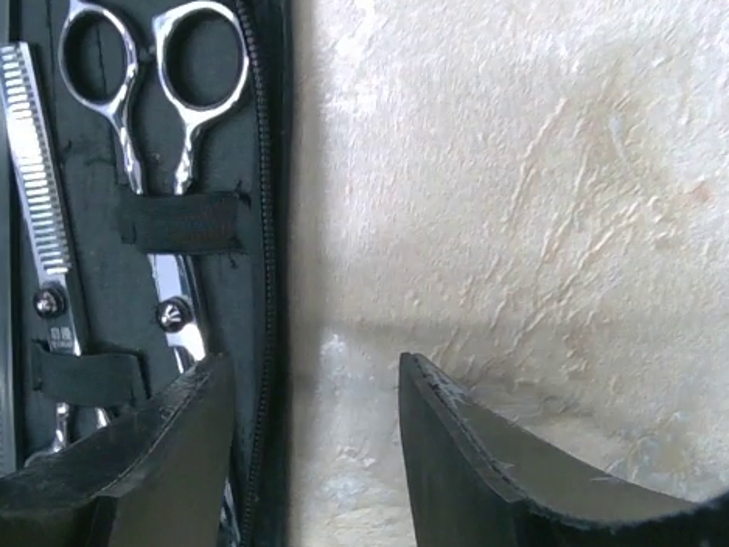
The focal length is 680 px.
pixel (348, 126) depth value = 16 cm
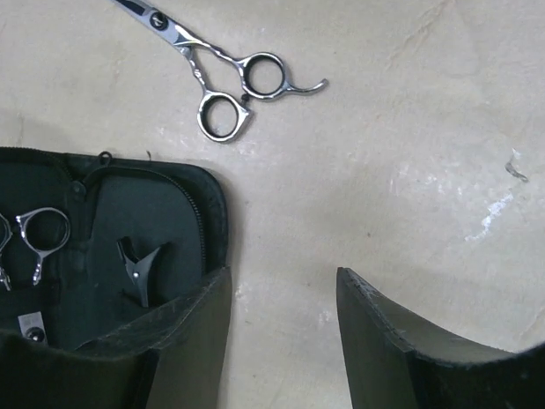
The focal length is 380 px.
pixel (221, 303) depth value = 12 cm
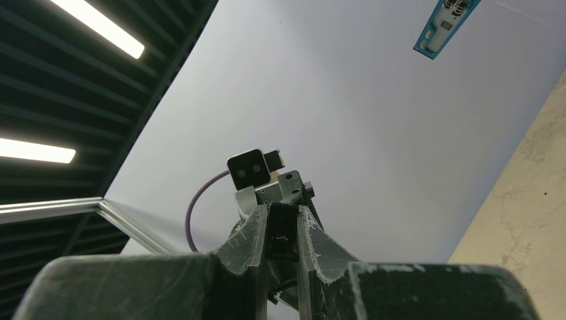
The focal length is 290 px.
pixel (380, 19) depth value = 77 cm
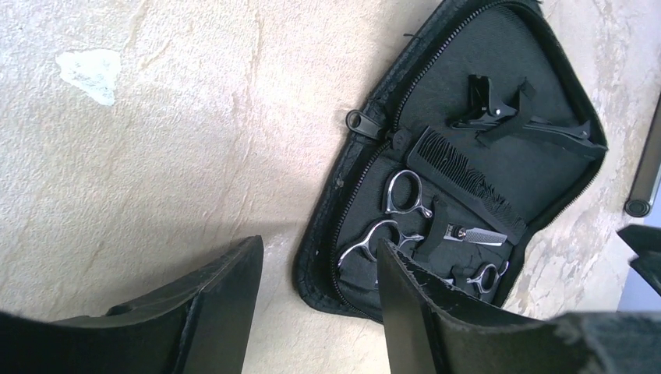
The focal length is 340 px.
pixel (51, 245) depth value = 11 cm
